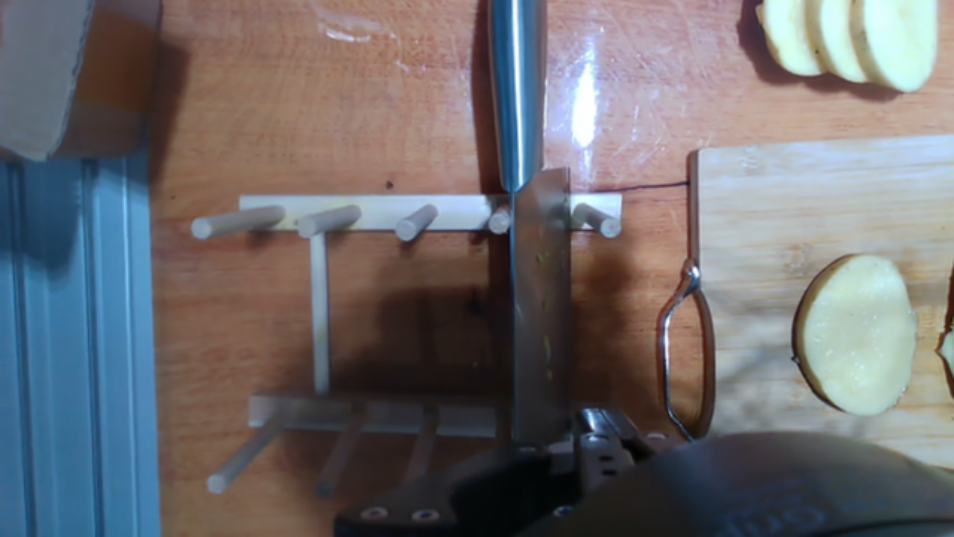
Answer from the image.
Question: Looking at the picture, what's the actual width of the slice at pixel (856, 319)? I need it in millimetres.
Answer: Around 62 mm.

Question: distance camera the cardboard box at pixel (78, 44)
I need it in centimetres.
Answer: Around 25.3 cm.

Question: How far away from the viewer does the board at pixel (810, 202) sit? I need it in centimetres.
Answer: Around 36.5 cm.

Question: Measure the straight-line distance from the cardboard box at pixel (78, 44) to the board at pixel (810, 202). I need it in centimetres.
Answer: Around 34.9 cm.

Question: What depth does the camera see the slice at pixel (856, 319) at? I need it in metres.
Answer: Around 0.358 m.

